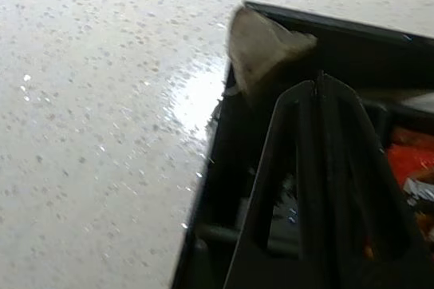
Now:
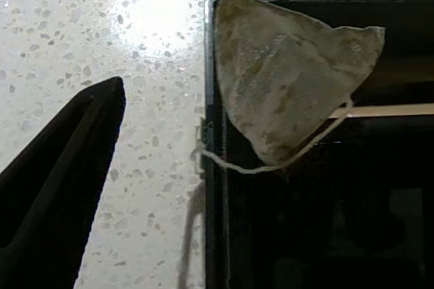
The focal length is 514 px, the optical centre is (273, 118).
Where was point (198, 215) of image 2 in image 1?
[200, 165]
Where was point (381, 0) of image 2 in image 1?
[321, 27]
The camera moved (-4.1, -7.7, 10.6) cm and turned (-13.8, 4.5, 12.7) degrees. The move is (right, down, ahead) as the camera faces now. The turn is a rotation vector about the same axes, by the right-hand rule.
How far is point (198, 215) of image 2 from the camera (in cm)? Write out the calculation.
Match in image 1: (200, 165)
Lens distortion: small
With the camera's turn undone = (200, 165) rotated by (13.8, -4.5, -12.7) degrees = (157, 61)
Disparity in y = 61 - 215 = -154 px
Pixels from centre = 61 - 118 = -57 px
Depth = (focal length * move down - pixels from centre * move ahead) / disparity = (514 * (-7.7) - (-57) * 10.6) / (-154) = (-3957.8 - (-604.2)) / (-154) = -3353.6 / (-154) = 21.8 cm
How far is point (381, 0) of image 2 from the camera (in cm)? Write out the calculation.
Match in image 1: (321, 27)
Lens distortion: small
With the camera's turn undone = (321, 27) rotated by (13.8, -4.5, -12.7) degrees = (246, -112)
Disparity in x = 246 - 381 = -135 px
Pixels from centre = 246 - 273 = -27 px
Depth = (focal length * move right - pixels from centre * move ahead) / disparity = (514 * (-4.1) - (-27) * 10.6) / (-135) = (-2107.4 - (-286.2)) / (-135) = -1821.2 / (-135) = 13.5 cm
